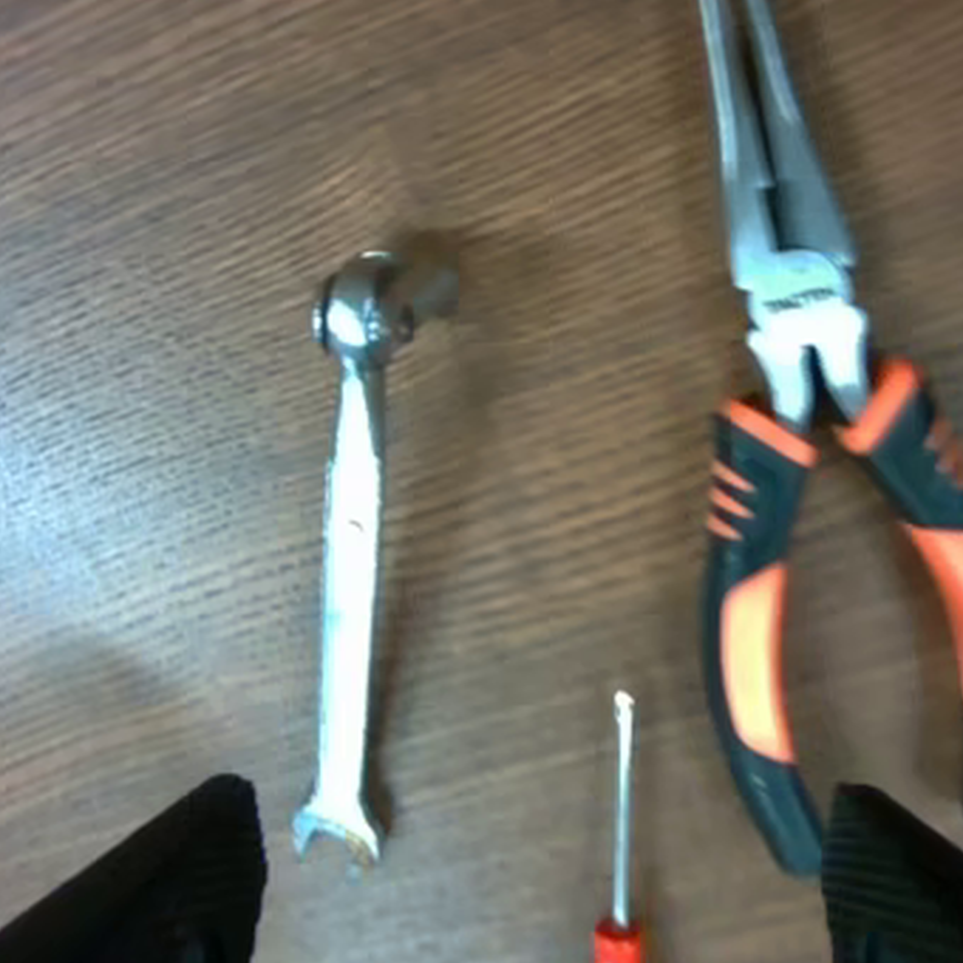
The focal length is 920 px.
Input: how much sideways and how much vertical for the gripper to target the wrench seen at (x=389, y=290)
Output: You'd go 0.024 m left and 0.039 m up.
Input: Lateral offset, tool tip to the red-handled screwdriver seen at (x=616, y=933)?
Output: That's 0.015 m right.
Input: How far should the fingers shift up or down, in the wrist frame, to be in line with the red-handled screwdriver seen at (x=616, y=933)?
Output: Approximately 0.089 m down.
